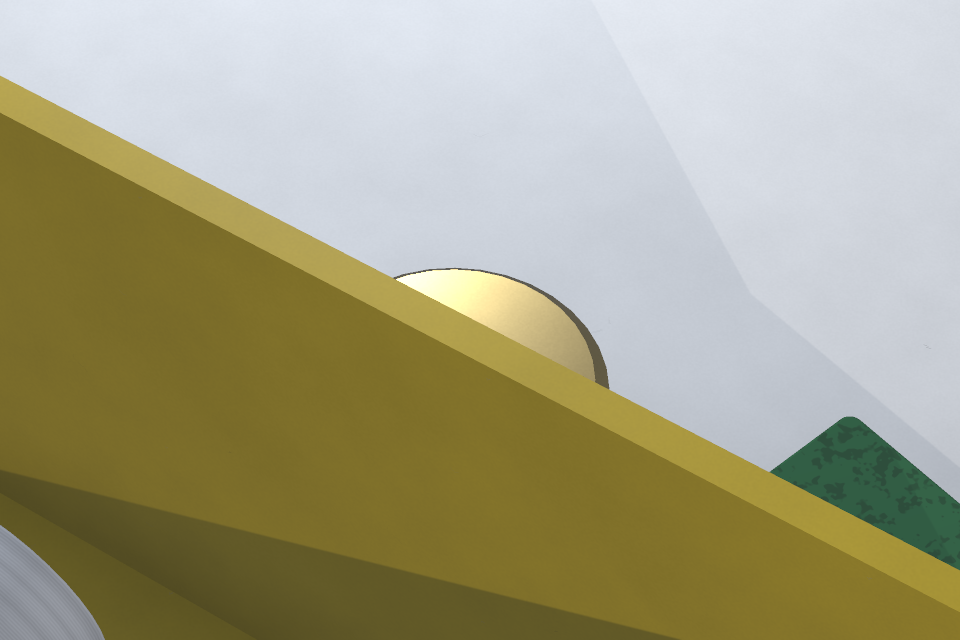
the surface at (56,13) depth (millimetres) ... 1009
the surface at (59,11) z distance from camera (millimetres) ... 1010
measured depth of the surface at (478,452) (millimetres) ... 732
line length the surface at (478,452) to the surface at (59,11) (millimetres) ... 333
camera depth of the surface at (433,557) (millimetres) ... 776
